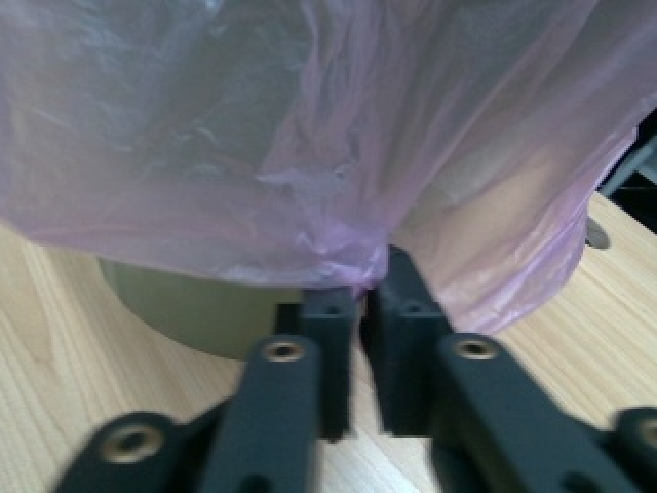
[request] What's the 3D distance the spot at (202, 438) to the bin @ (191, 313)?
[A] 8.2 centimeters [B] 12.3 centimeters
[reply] B
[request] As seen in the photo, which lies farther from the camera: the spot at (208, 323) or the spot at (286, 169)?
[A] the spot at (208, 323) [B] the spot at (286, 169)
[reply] A
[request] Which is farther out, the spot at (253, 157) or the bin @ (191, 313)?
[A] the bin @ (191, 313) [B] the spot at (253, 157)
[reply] A
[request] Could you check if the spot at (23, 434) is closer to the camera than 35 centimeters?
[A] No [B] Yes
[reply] B
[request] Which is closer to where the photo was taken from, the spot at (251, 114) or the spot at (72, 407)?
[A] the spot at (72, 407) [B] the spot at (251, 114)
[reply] B
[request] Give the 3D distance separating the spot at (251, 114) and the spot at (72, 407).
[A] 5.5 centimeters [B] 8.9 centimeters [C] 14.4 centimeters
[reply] C
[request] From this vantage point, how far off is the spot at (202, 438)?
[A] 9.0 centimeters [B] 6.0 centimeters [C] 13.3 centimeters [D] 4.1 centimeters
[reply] B
